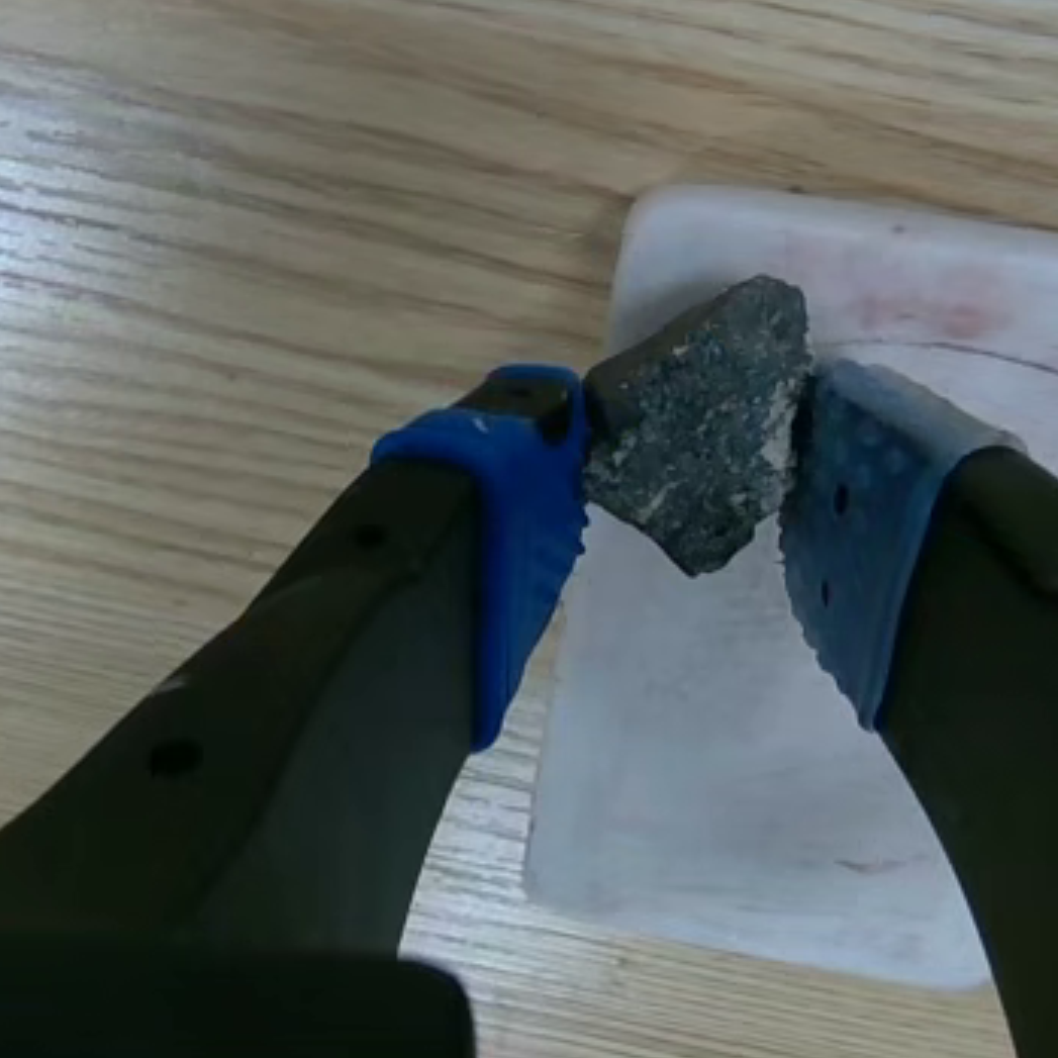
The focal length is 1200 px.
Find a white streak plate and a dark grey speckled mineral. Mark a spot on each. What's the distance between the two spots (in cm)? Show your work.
White streak plate: pixel (1029, 380), depth ≈ 11.9 cm
Dark grey speckled mineral: pixel (695, 425), depth ≈ 12.6 cm
Difference across the image ≈ 3.3 cm
Depth difference = 12.6 - 11.9 = 0.7 cm
Total distance = √(difference across the image² + depth difference²) = √(3.3² + 0.7²) = 3.4 cm
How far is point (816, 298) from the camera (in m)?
0.117
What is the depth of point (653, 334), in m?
0.122
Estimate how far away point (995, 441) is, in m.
0.110
